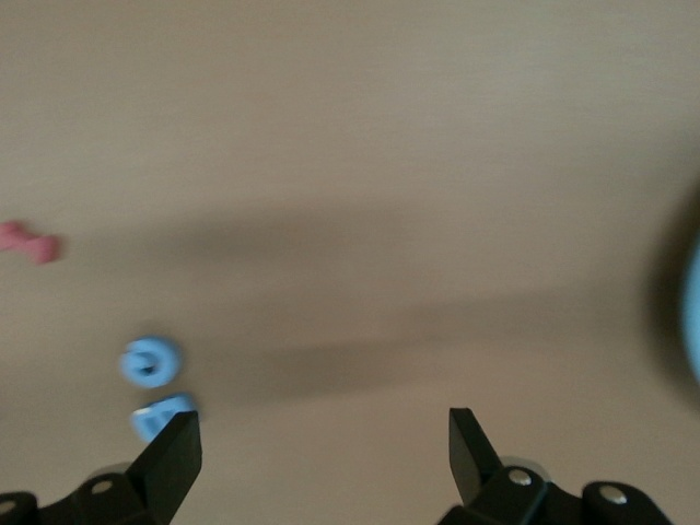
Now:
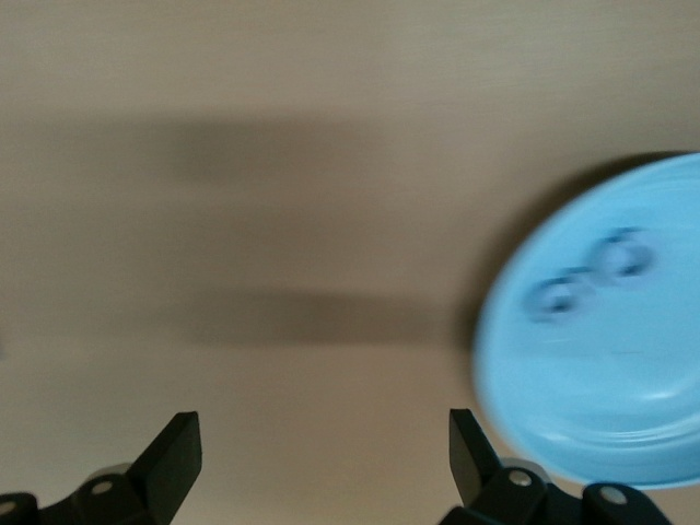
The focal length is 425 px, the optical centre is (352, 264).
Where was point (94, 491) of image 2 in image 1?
on the gripper
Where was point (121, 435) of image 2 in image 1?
[318, 484]
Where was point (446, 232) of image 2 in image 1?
[621, 224]
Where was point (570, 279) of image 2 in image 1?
out of view
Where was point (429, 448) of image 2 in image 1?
[632, 449]
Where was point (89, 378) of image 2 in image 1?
[287, 428]
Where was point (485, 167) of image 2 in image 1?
[649, 158]
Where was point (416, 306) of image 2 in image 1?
[600, 301]
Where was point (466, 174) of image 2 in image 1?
[632, 167]
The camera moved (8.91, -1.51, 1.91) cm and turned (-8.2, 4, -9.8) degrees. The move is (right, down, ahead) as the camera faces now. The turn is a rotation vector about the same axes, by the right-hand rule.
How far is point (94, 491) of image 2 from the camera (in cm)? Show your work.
In image 1: it moves with the camera, so can't triangulate
Estimated depth ≈ 10.1 cm
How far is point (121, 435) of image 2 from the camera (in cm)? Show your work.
In image 1: (318, 484)
Lens distortion: small
Corrected for the turn = (318, 484) rotated by (8.2, -4, 9.8) degrees = (261, 403)
Disparity in x = 261 − 121 = 140 px
Pixels from centre = 261 − 352 = -91 px
Depth = (focal length × move right − pixels from centre × move ahead) ÷ disparity = (425 × 8.91 − (-91) × 1.91) ÷ 140 = (3786.75 − (-173.81)) ÷ 140 = 3960.56 ÷ 140 = 28.3 cm
